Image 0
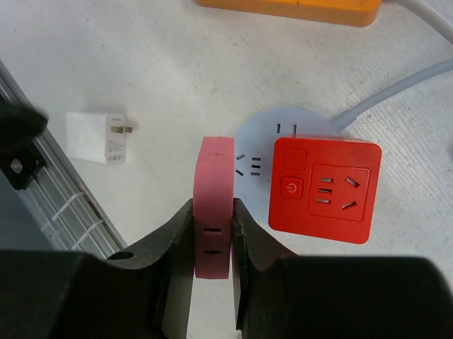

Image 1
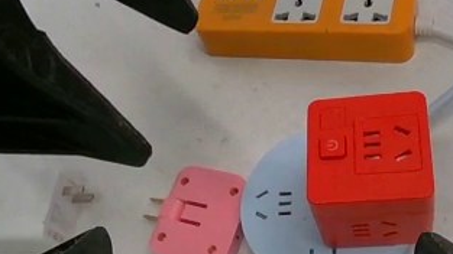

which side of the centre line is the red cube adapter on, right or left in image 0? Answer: Right
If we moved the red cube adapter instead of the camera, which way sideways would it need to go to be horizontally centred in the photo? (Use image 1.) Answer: Left
